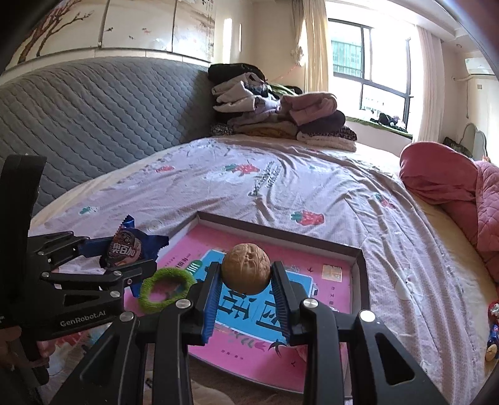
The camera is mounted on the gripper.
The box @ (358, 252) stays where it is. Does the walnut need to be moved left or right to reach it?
right

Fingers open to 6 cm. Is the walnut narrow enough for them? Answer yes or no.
yes

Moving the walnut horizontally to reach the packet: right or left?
left

